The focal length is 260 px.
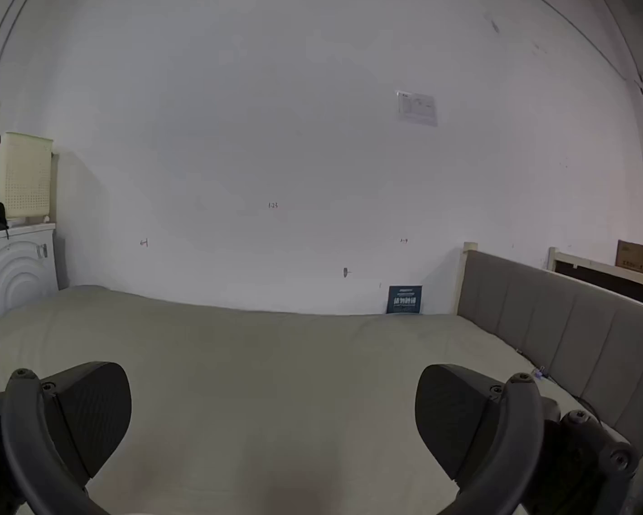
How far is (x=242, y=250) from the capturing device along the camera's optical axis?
109.6cm

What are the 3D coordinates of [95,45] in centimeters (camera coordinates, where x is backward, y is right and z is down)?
(-75.2, -130.6, -129.5)

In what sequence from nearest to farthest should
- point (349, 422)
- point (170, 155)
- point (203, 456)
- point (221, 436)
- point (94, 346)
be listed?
point (203, 456)
point (221, 436)
point (349, 422)
point (94, 346)
point (170, 155)

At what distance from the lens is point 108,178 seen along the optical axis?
95.7 centimetres

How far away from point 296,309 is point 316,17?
4.792 ft

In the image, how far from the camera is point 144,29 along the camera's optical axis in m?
0.795

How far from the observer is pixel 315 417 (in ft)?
1.654

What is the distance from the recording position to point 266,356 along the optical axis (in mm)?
738

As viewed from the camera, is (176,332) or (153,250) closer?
(176,332)

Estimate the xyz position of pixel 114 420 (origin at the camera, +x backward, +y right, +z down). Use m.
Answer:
(-0.055, -0.065, 0.058)

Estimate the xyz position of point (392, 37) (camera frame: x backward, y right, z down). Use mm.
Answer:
(-978, 421, -1097)

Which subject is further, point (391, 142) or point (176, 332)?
point (391, 142)

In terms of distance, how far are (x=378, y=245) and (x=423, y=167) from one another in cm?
42.7

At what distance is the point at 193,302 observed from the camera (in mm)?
1110

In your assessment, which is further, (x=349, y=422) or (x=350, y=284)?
(x=350, y=284)

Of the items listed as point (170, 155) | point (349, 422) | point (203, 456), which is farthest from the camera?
point (170, 155)

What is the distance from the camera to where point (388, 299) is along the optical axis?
1208 mm

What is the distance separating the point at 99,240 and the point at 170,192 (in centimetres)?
52.5

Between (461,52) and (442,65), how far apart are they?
0.669ft

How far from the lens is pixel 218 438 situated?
399 mm

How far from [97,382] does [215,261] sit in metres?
1.115

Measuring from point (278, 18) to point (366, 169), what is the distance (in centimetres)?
90.0

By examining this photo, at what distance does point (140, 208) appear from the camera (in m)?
1.008
